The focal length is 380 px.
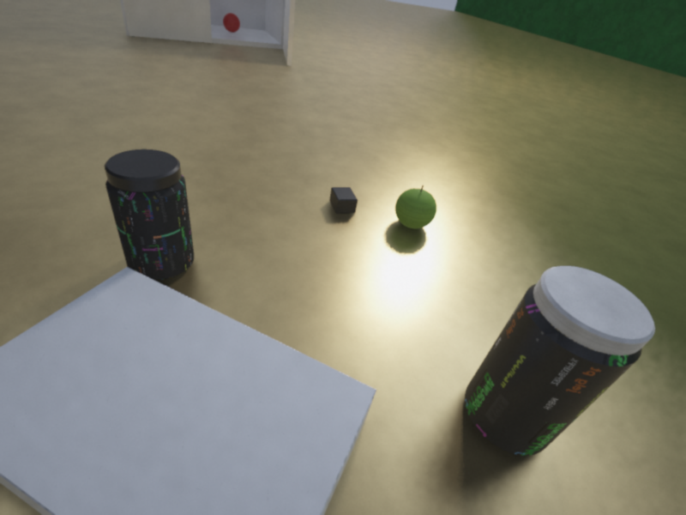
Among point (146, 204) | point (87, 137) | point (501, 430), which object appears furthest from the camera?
point (87, 137)

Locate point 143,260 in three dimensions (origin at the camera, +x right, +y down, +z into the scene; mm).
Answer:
(-200, 3, 377)

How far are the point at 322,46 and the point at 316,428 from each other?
1.646 m

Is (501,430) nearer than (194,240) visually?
Yes

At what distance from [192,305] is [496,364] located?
25.5cm

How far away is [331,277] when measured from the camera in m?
0.447

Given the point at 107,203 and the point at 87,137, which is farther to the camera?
the point at 87,137

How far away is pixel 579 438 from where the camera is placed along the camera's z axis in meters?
0.331

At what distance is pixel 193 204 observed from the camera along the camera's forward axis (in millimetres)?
522

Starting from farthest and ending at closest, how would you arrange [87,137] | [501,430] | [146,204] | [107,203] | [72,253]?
1. [87,137]
2. [107,203]
3. [72,253]
4. [146,204]
5. [501,430]

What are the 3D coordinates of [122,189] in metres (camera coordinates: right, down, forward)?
(-0.195, -0.060, 0.332)

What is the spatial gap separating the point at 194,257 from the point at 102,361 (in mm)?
173

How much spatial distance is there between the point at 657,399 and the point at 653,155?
3.185 ft

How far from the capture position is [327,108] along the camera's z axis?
941mm

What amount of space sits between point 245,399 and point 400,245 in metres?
0.316

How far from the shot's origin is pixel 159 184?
0.337 meters

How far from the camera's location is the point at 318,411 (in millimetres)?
267

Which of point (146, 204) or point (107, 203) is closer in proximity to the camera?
point (146, 204)

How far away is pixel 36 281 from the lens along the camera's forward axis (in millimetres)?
376

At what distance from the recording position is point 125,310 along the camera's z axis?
1.019ft

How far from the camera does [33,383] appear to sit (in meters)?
0.252

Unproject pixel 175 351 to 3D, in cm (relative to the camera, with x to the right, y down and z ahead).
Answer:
(-12.8, 7.2, 28.8)

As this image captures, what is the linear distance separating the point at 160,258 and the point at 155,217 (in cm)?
4.9
